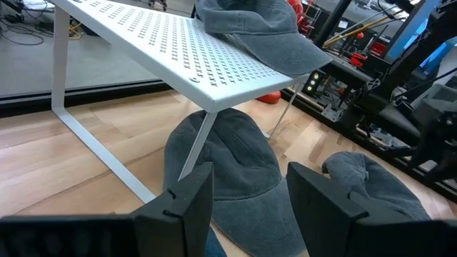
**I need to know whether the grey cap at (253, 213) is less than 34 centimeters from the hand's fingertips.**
yes

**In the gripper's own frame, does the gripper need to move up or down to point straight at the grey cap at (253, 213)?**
down

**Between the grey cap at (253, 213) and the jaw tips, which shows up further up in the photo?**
the jaw tips

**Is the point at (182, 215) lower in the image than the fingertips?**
yes

